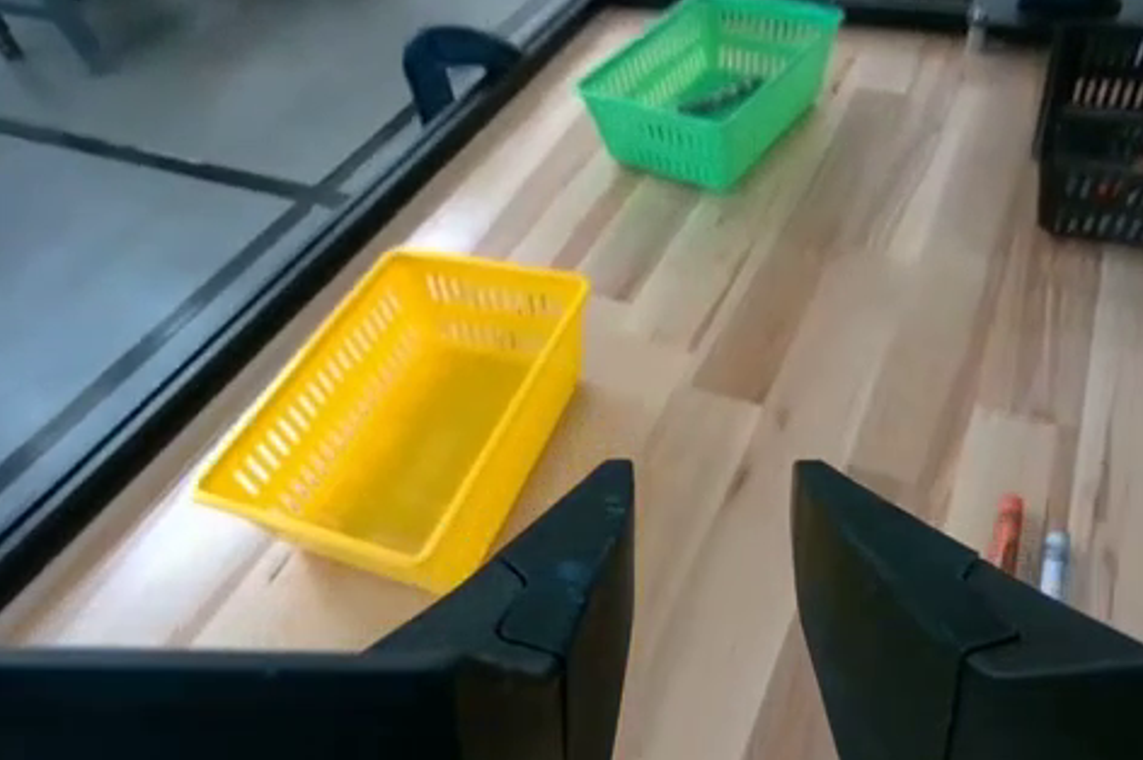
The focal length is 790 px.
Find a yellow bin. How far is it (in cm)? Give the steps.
Location: (378, 456)
Edge pixels: (307, 344), (531, 464)
Apparent span = √((531 − 307)² + (464 − 344)²) = 254 px
Real span ≈ 11.6 cm
Depth = focal length × real span ÷ apparent span = 790 × 11.6 ÷ 254 = 36.1 cm
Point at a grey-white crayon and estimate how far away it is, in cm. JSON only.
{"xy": [1057, 548], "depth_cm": 29.3}
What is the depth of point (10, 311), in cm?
198.0
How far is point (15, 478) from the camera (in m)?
1.581
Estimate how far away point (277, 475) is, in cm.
33.4
